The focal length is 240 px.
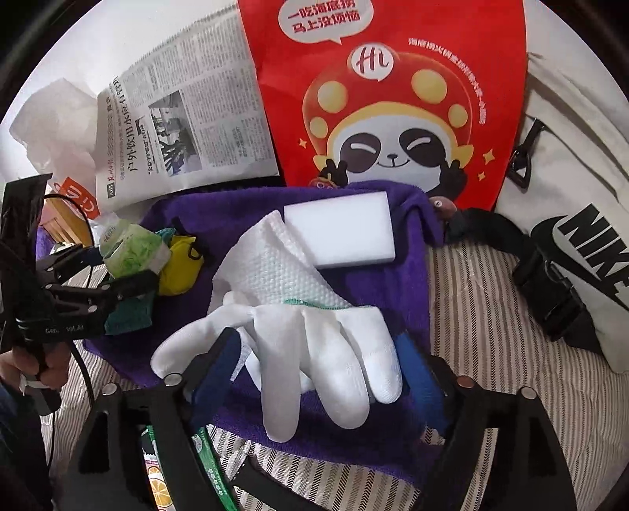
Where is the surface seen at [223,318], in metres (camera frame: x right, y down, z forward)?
(-0.051, 0.027, 0.119)

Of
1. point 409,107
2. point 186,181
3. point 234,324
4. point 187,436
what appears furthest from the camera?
point 186,181

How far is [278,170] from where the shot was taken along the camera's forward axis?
0.790ft

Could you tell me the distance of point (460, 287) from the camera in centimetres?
17.9

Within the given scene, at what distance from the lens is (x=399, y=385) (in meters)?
0.105

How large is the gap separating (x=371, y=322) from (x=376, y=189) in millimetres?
128

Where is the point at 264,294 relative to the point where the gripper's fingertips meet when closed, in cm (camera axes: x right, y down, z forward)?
(-3.8, -1.8, 3.1)

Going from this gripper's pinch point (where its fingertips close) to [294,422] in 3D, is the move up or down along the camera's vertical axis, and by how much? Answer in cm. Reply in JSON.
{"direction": "down", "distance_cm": 3.8}

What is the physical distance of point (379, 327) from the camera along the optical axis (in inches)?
5.04

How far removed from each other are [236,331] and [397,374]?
0.262 ft

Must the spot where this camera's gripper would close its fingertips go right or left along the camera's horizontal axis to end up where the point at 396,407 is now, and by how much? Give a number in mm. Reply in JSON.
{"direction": "right", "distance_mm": 39}

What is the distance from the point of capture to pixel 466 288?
0.178 m

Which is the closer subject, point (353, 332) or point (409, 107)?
point (353, 332)

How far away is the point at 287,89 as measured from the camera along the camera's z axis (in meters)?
0.167

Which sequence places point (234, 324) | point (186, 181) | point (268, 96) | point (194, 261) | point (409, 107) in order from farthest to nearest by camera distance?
point (186, 181) > point (194, 261) > point (268, 96) > point (409, 107) > point (234, 324)

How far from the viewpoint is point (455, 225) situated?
20.0cm

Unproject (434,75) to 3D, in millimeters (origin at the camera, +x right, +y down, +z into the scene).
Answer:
(87, -145, 124)

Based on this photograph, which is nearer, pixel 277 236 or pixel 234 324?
pixel 234 324

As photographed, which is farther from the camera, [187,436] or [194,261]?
[194,261]

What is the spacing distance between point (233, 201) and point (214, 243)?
51 mm

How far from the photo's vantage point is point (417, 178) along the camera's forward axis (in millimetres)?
199

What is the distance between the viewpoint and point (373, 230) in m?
0.167

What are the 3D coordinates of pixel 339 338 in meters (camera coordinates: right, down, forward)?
(0.010, 0.037, 0.122)

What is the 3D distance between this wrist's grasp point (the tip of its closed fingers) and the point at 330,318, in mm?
10

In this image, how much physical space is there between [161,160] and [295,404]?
1.020ft

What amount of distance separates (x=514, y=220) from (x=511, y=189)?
0.030 metres

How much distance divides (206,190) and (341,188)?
170mm
